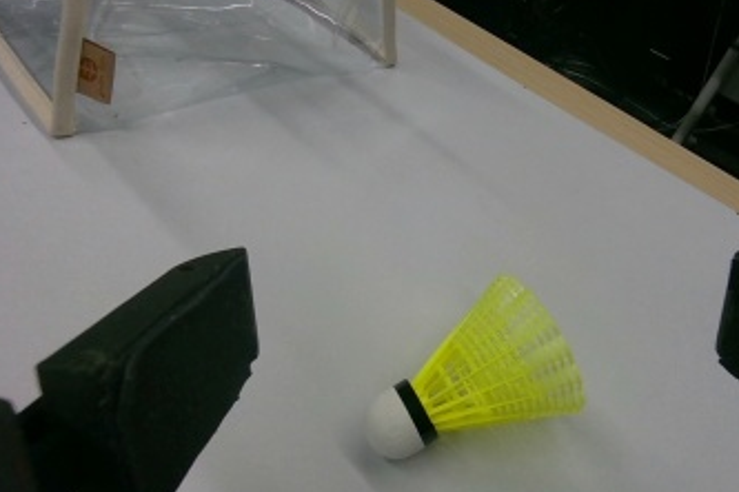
Query: If every pixel's y were replaced by height minus y, which side would the shuttlecock land on, left or right?
Result: right
Query: If the frame stays fixed, which way must the picture move to put the shuttlecock in the centre, left or right?
Result: left
